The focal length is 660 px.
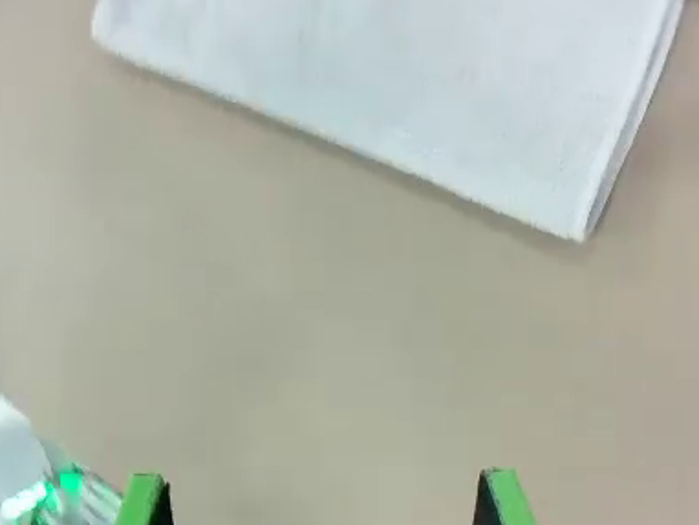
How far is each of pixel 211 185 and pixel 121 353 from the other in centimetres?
15.9

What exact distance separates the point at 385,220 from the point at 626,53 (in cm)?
16.0

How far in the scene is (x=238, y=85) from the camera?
15.90 inches

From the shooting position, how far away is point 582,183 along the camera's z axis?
31.0 cm

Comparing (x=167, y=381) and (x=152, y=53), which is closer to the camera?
(x=152, y=53)

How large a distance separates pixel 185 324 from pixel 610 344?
0.28m

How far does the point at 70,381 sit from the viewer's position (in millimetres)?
523

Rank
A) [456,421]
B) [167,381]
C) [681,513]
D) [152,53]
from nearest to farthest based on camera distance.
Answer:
[681,513] < [456,421] < [152,53] < [167,381]

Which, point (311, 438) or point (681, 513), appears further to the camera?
point (311, 438)

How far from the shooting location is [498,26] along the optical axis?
12.99 inches

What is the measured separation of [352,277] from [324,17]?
15.5 cm

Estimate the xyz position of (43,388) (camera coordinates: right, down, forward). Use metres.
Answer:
(-0.274, 0.109, 0.543)

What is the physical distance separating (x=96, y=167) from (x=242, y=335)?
180 mm

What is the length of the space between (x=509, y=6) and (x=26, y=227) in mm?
427

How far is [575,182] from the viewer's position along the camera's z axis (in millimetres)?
313

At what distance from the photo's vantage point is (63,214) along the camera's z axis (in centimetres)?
50.2

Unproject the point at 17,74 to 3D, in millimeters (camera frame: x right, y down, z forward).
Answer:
(-286, -172, 518)

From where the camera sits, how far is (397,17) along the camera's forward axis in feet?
1.17

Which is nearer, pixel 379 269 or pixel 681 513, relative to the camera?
pixel 681 513

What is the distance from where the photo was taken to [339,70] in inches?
14.76

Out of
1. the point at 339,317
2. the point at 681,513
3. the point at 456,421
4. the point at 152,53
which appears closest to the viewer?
the point at 681,513

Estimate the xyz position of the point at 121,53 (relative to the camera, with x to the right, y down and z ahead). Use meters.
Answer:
(-0.158, -0.151, 0.438)

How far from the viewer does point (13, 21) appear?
1.687 feet
